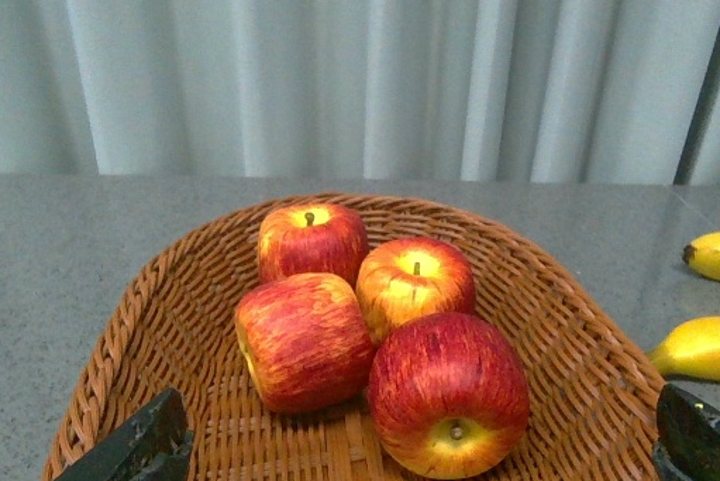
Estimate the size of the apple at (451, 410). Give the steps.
Real size ~ 7.0 cm
Opposite edges: (428, 317), (468, 475)
Size in the image = sqrt((468 - 428)**2 + (475 - 317)**2) = 163 px
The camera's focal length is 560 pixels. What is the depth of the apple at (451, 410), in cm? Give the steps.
Depth = focal length * real size / size in the image = 560 * 7.0 / 163 = 24.0 cm
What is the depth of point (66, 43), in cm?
59.1
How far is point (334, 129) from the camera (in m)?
0.638
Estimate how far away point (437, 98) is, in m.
0.620
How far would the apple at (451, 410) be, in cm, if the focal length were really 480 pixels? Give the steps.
Depth = focal length * real size / size in the image = 480 * 7.0 / 163 = 20.6 cm
